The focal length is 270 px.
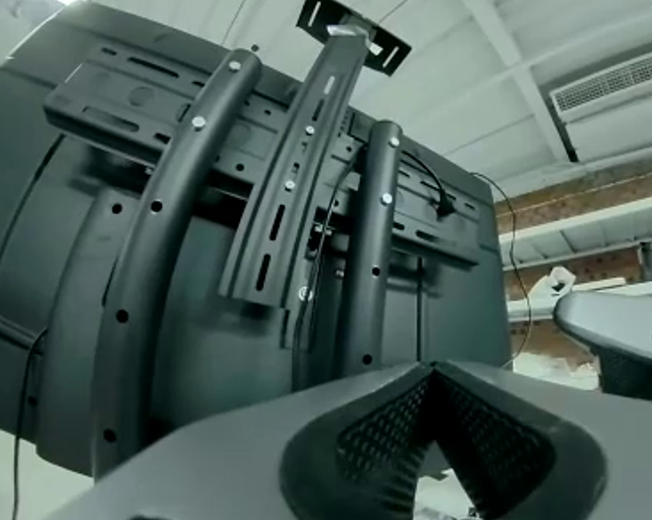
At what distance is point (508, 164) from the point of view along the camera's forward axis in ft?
6.436

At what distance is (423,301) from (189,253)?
356 mm

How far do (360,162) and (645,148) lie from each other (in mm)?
2208

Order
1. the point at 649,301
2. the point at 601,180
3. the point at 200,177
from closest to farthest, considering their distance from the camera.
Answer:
the point at 649,301 → the point at 200,177 → the point at 601,180

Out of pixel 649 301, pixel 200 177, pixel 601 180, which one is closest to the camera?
pixel 649 301

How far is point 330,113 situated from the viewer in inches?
14.54

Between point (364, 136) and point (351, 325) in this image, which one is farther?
point (364, 136)

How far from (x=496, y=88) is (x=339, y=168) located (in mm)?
1789

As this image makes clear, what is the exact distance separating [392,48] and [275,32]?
1469mm

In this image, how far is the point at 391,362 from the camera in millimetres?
393

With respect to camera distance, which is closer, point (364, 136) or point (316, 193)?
point (316, 193)

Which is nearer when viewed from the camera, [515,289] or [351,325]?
[351,325]

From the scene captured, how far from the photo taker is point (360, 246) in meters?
0.300

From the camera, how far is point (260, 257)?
0.978ft

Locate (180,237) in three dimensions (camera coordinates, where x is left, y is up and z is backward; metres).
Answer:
(0.136, 0.018, -0.255)

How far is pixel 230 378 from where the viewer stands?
301 mm

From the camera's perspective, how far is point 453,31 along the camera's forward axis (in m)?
1.100

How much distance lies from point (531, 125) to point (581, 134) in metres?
0.451

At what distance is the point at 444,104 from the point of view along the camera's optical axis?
1.617 metres

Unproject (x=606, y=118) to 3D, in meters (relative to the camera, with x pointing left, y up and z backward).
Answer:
(-1.648, 0.883, -0.896)

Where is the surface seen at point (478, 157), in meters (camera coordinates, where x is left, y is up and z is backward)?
(-1.327, 0.938, -2.028)

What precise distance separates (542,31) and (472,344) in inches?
69.47

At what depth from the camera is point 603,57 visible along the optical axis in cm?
76.2
